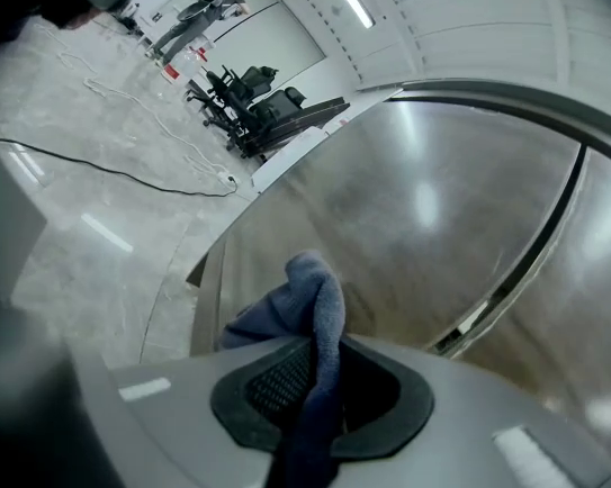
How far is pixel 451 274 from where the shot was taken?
0.244ft

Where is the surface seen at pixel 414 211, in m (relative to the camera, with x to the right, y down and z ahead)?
(0.083, -0.025, 0.112)

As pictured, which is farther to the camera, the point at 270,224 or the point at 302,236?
the point at 270,224

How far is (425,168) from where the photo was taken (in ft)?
0.412

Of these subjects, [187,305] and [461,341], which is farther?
[187,305]

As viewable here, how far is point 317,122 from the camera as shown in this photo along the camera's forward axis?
7.185 feet

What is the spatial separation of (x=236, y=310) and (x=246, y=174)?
176.7cm

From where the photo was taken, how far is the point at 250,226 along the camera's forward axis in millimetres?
298

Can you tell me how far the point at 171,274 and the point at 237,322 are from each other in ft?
1.376

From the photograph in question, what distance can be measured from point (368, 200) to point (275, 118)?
2072mm

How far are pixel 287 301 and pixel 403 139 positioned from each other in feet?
0.724

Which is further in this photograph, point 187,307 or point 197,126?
point 197,126

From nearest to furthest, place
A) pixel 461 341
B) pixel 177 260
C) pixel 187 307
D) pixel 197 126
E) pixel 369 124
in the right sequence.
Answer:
pixel 461 341 → pixel 369 124 → pixel 187 307 → pixel 177 260 → pixel 197 126

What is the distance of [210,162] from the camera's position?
3.549ft

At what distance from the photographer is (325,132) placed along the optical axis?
1.443 metres

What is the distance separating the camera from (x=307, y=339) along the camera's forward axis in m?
0.093

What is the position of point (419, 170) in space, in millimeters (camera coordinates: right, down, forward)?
(104, -70, 129)

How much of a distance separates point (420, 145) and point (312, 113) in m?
2.679

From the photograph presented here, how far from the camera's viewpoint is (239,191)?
120.3cm

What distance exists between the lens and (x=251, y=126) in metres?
1.682

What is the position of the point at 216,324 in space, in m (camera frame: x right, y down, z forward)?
(-0.119, 0.104, 0.200)

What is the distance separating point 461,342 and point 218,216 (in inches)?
35.44

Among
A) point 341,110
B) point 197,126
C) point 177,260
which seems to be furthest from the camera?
point 341,110
